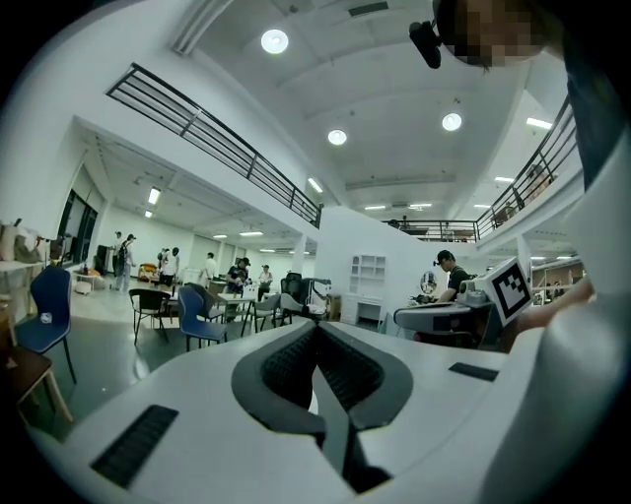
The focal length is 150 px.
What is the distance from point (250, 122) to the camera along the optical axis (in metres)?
3.078

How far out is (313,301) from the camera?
3828mm

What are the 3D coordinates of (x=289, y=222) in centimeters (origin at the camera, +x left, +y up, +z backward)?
(78.0, 75.4, -431.8)

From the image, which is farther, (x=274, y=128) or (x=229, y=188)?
(x=274, y=128)

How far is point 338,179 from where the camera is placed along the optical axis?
25.108ft

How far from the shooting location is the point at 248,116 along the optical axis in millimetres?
2983

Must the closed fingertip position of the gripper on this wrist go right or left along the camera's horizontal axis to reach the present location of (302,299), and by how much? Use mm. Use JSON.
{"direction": "left", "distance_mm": 341}

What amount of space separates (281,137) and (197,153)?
3.080 m

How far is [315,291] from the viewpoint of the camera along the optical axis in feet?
12.686

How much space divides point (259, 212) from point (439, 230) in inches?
277.98

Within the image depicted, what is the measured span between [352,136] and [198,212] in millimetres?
6255

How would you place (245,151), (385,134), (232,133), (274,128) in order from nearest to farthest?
(232,133)
(245,151)
(274,128)
(385,134)

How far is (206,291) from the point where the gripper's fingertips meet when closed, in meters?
2.156

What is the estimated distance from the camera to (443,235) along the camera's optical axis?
5287 millimetres

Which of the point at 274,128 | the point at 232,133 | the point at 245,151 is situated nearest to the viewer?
the point at 232,133

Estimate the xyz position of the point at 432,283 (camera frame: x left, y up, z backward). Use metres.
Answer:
(-3.374, -1.036, -3.616)

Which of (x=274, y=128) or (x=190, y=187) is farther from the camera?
(x=274, y=128)

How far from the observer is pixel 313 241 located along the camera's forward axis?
5849 millimetres

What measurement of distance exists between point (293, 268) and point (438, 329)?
4.804 metres

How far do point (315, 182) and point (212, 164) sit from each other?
6.165 m

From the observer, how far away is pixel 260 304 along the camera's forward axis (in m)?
2.233

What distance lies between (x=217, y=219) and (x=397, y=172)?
26.896ft

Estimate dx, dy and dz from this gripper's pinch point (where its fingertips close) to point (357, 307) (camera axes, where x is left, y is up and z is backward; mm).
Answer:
(-1178, -1643, -3889)

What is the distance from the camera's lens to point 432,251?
3.865 meters

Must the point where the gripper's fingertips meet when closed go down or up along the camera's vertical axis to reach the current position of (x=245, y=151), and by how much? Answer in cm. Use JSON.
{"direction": "up", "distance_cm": 243.3}

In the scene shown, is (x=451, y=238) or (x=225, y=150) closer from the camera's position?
(x=225, y=150)

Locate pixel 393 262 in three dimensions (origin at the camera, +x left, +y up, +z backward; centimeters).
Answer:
(-239.6, -43.0, -425.8)
